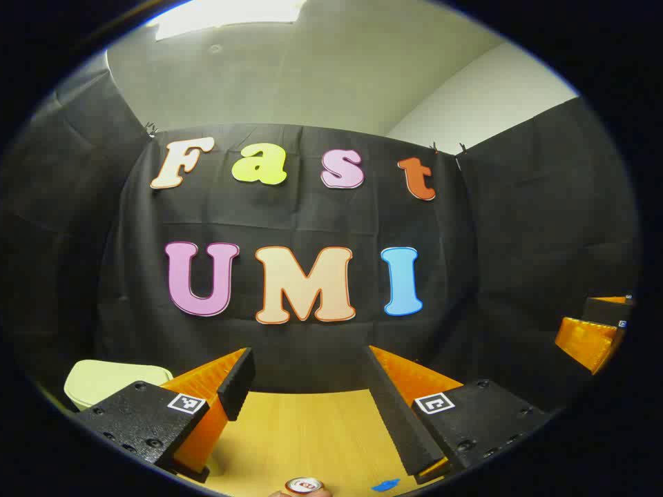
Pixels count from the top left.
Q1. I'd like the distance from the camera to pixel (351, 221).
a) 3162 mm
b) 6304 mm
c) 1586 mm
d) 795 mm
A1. d

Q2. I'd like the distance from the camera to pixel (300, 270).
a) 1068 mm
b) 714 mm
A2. b

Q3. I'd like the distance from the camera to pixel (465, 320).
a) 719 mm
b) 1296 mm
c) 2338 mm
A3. a

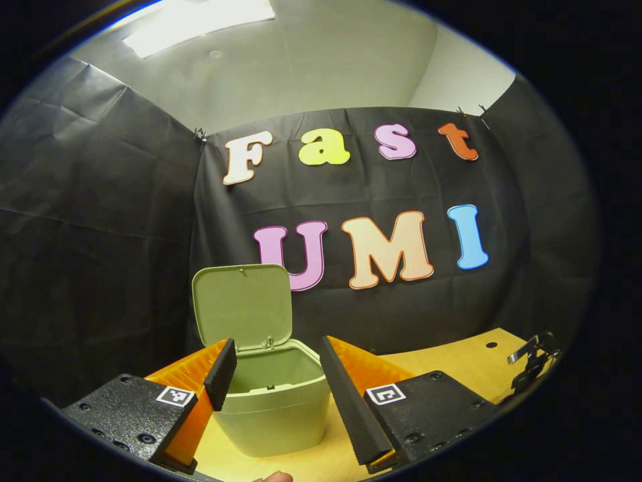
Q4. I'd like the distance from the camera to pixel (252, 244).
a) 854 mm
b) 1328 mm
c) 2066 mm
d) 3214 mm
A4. a

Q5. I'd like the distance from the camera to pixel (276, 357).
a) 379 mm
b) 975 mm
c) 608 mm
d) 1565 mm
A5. a

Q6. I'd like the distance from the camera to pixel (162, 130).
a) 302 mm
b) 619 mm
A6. b

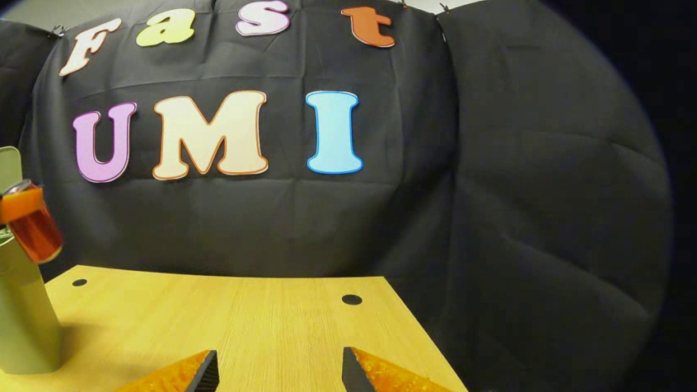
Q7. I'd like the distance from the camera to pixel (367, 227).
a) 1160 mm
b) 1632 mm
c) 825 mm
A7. c

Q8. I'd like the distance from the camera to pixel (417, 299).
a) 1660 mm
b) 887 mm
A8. b

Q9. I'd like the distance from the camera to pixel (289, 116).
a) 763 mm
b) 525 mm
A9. a

